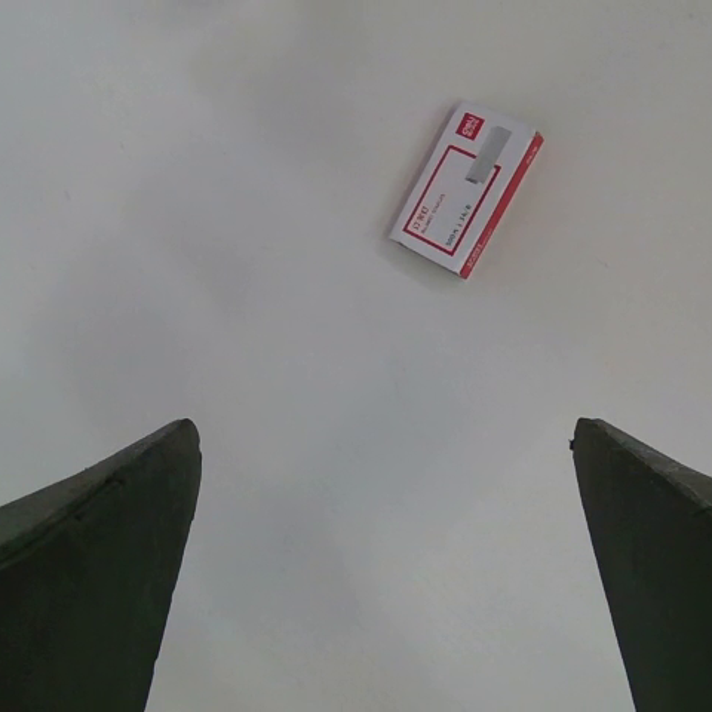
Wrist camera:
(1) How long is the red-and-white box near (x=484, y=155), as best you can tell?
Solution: about 6.9 cm
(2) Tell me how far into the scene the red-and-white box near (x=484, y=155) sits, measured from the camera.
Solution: about 27.8 cm
